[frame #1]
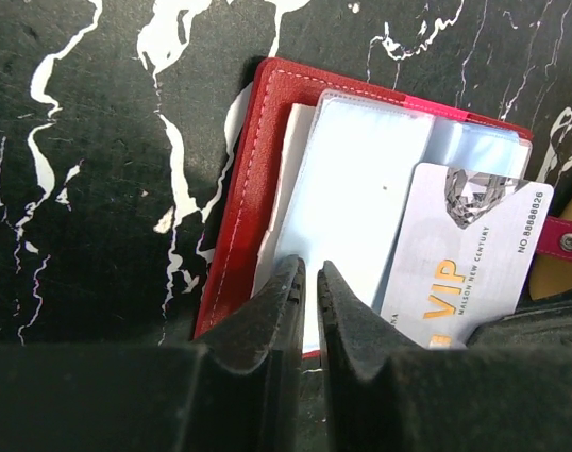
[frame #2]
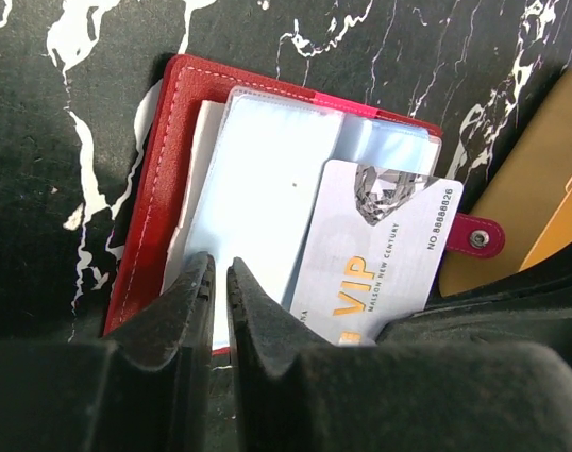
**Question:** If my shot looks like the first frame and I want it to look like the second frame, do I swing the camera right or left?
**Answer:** Right.

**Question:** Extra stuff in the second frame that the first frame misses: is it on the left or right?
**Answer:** Right.

